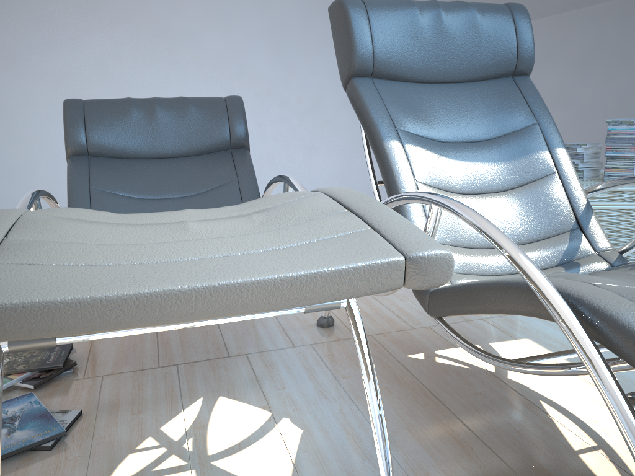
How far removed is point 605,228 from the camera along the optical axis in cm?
247

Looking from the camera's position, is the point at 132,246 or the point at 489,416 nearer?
the point at 132,246

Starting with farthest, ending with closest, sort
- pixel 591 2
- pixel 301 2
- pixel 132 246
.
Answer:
pixel 301 2
pixel 591 2
pixel 132 246

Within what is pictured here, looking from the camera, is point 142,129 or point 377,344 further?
point 142,129

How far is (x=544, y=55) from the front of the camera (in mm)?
4045

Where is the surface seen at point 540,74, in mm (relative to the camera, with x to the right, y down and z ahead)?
(1665, -1225, 4107)

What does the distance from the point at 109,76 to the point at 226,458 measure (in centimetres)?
316

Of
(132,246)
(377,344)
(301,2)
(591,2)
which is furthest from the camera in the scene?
(301,2)

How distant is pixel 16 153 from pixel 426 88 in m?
3.03

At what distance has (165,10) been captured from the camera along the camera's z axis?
3.83m

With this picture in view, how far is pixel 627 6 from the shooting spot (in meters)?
3.32

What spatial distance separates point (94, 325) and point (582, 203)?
162 cm

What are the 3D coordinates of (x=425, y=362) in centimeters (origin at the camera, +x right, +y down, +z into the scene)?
(38, 44, 193)

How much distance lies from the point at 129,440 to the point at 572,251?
1.41 m

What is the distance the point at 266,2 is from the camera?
13.2ft

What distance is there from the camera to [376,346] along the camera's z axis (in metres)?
2.08

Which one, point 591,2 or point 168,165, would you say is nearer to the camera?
point 168,165

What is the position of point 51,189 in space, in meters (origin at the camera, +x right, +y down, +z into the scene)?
(-1.86, -0.34, 3.84)

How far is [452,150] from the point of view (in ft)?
5.91

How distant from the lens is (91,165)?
2104mm

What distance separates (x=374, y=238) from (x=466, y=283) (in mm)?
609

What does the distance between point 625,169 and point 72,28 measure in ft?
11.3

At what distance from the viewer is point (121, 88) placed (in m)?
3.84
